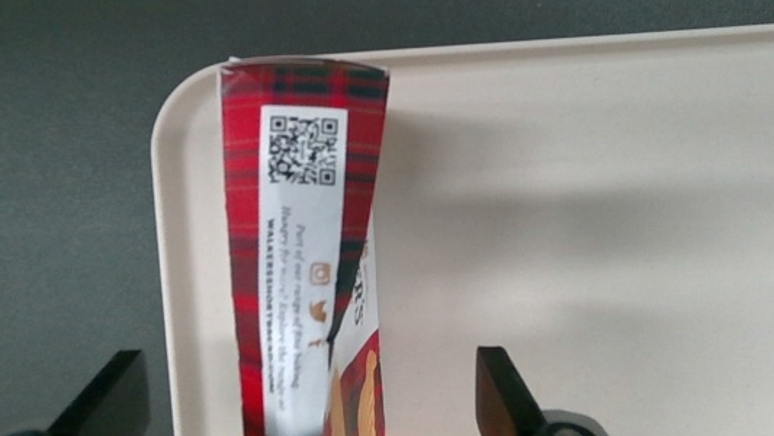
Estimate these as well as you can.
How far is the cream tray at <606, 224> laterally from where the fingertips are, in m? right by 0.118 meters
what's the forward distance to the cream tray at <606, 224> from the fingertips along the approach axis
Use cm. 7.0 centimeters
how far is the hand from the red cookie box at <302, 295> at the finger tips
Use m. 0.062 meters
